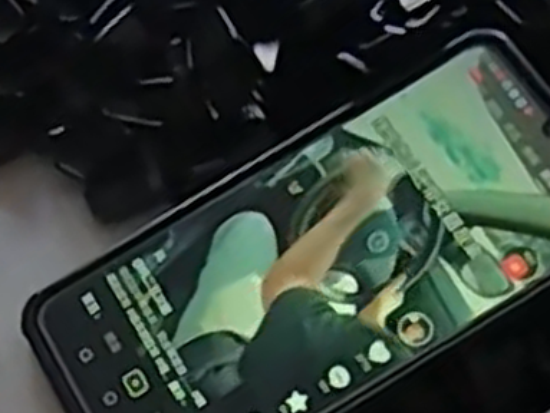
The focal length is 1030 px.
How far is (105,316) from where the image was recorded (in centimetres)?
29.8

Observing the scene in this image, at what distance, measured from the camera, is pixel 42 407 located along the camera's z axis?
0.300 metres

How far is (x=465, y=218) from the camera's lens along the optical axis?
0.299 metres

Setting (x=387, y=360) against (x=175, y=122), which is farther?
(x=175, y=122)

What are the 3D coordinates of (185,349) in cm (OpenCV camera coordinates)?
(-2.6, 4.1, 29.4)

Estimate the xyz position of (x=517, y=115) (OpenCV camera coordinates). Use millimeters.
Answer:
(71, -27, 309)

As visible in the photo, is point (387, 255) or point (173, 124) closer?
point (387, 255)

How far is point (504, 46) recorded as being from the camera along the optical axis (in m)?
0.320

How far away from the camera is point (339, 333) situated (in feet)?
0.954

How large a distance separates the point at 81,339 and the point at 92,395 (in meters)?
0.017

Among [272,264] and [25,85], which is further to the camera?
[25,85]

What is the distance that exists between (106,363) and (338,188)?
3.35 inches

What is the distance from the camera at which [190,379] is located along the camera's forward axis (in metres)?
0.290

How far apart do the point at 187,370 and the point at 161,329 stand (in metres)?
0.015

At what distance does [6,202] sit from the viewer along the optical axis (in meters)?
0.329

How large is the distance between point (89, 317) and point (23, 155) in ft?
0.218

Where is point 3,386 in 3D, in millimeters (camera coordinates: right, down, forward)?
(-81, 54, 300)

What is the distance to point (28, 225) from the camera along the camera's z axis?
0.327 meters

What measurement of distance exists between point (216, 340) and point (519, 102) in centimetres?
11.4

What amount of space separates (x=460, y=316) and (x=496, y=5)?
10.0 cm

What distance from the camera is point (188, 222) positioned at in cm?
30.7
